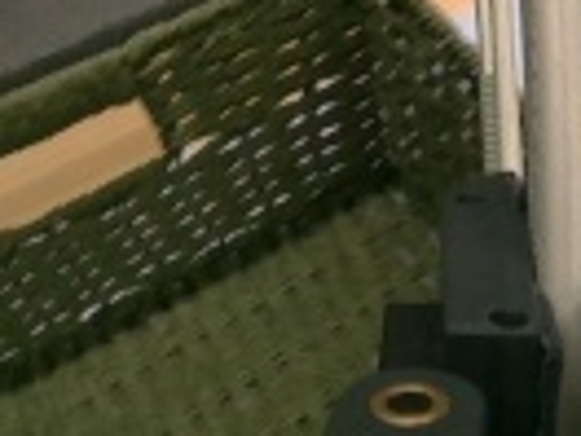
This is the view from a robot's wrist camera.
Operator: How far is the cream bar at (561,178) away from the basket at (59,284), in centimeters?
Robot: About 31.1 cm.
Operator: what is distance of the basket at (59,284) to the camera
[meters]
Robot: About 0.371 m.
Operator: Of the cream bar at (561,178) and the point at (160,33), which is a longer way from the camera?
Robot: The point at (160,33).
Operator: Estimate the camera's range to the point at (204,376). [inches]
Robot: About 14.5 in.
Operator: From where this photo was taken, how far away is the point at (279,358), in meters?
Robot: About 0.368 m.
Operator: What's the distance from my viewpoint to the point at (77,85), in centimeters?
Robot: About 31.8 cm.
